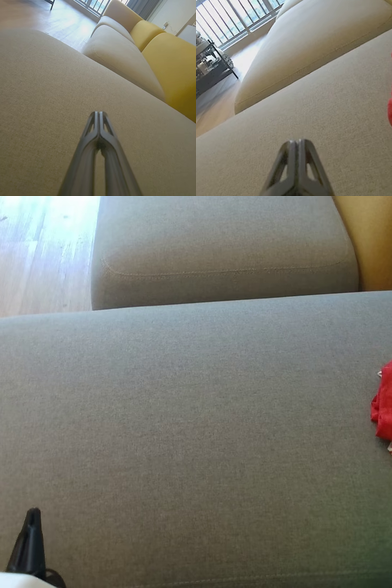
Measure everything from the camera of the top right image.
- If I'm looking through this camera, how far away is the spot at pixel (200,178)? Answer in a sentence.
- I'd say 398 mm.
- Is the camera more than 400 mm away from the spot at pixel (377,104)? (yes/no)
- No.
- How far is it from the spot at pixel (377,104) over to the spot at pixel (274,42)? Tell me briefly.
- Approximately 856 mm.
- How far back from the lens is the spot at pixel (369,140)? Answer in a sentence.
- That's 259 mm.
